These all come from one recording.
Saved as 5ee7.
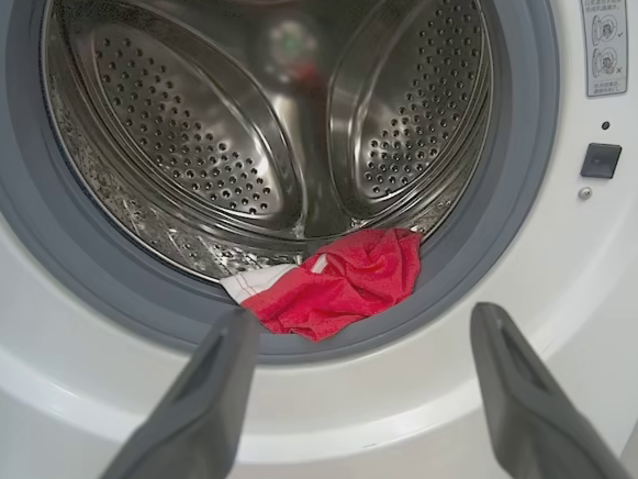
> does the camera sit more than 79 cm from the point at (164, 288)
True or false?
False
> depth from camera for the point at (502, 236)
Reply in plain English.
It's about 34.1 cm away.
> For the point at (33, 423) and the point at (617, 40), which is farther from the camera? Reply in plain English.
The point at (33, 423) sits farther back.
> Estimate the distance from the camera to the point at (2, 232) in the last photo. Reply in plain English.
Close to 33.2 cm.
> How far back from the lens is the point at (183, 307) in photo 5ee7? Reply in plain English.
I'd estimate 37.7 cm.
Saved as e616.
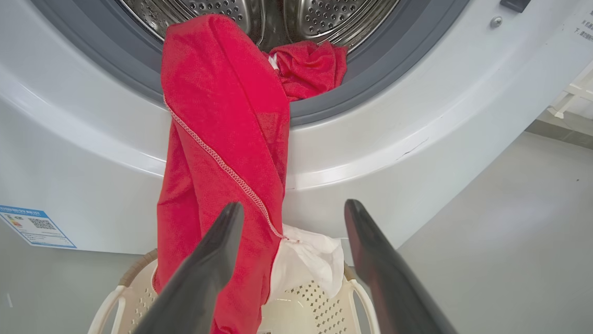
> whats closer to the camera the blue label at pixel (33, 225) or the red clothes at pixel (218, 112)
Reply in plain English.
Going with the red clothes.
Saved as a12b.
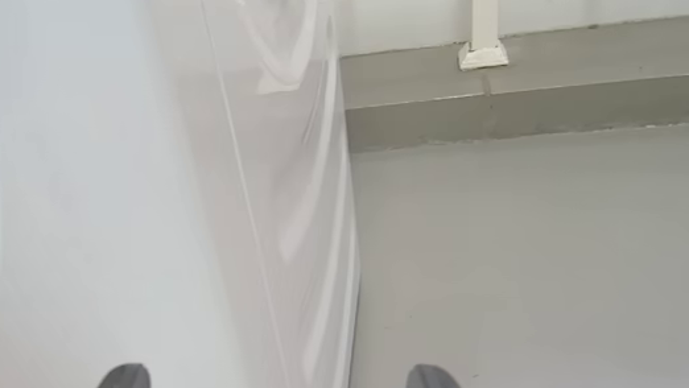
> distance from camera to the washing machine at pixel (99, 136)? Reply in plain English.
21.0 cm, roughly.
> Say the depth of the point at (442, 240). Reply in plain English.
It's roughly 76.1 cm from the lens.
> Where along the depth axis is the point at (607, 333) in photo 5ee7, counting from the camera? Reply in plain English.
Maybe 35.4 cm.
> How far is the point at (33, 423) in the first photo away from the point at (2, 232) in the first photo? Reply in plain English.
I get 12.8 cm.
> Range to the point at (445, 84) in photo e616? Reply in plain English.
Maybe 23.0 cm.
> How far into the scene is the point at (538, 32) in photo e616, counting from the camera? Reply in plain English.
The camera is 19.2 cm from the point at (538, 32) in photo e616.
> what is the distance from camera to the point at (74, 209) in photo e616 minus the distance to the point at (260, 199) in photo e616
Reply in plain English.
Roughly 9.5 cm.
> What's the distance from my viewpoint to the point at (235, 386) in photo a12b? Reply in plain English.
26.0 cm, roughly.
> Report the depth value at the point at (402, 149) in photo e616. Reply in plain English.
27.0 cm from the camera.
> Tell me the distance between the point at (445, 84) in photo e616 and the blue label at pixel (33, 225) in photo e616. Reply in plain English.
About 52.2 cm apart.
